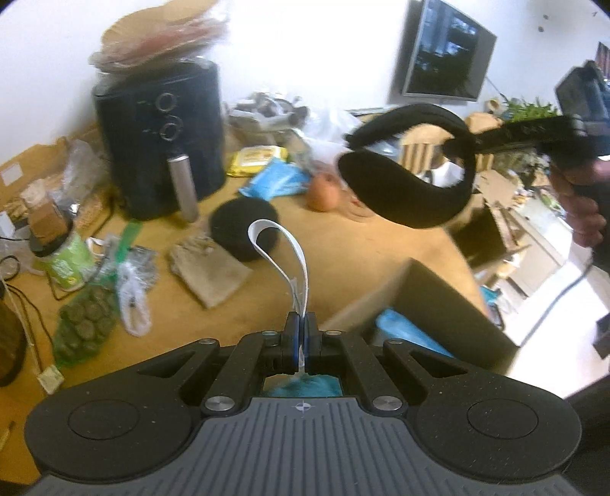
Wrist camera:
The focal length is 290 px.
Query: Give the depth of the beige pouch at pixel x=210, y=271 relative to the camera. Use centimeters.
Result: 42.4
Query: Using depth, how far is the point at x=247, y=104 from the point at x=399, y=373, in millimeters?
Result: 722
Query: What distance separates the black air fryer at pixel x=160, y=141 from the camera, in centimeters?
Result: 39.4
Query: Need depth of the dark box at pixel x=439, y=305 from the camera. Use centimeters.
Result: 27.7
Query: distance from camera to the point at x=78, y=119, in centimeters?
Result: 51.1
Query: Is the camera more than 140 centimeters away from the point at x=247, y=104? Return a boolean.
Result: false
